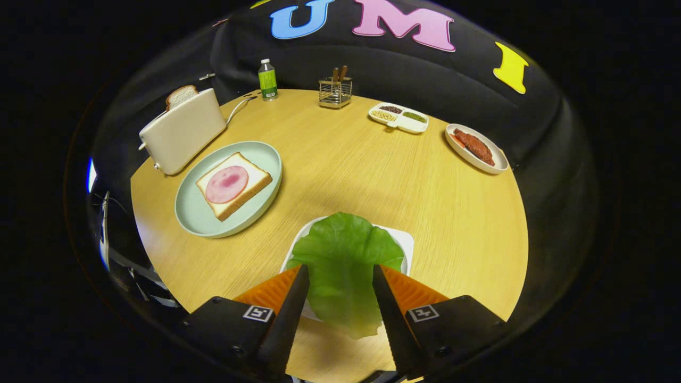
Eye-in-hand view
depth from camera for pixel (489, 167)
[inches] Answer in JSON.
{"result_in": 10.5}

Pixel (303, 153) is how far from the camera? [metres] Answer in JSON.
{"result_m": 0.309}

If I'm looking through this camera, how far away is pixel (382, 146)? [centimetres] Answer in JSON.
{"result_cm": 33.4}

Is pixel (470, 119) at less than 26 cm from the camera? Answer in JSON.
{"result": false}

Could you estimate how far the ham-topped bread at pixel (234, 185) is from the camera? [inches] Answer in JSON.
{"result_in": 8.6}

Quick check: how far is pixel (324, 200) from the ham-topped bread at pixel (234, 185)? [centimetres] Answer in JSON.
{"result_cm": 13.7}

